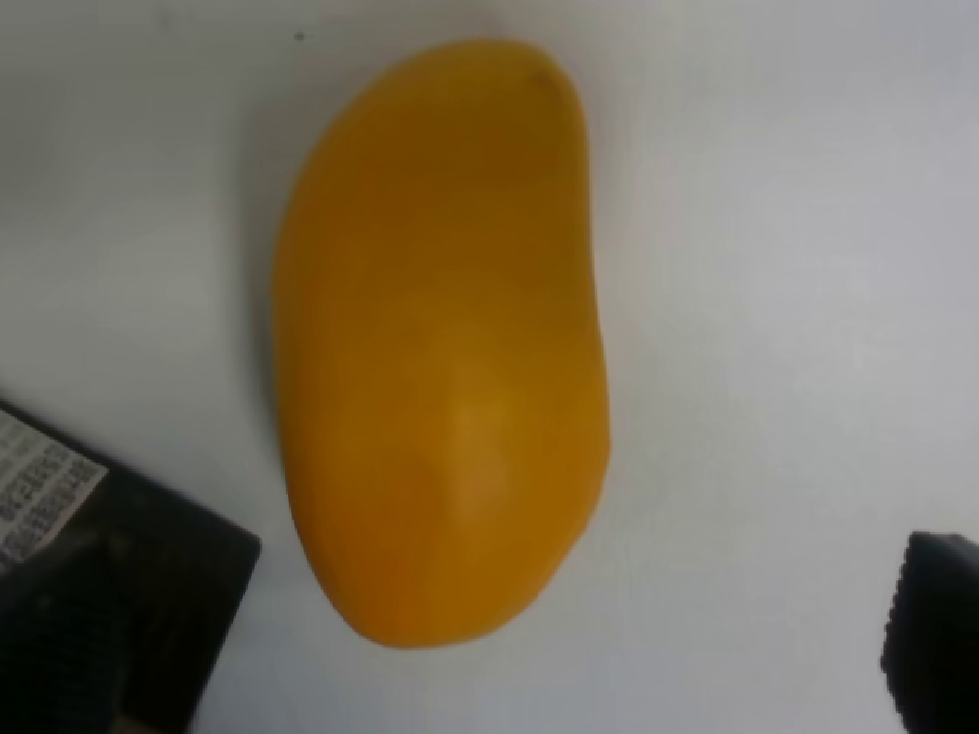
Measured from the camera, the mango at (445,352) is 0.157 meters away.
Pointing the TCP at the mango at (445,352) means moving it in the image up.
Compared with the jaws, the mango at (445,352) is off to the left.
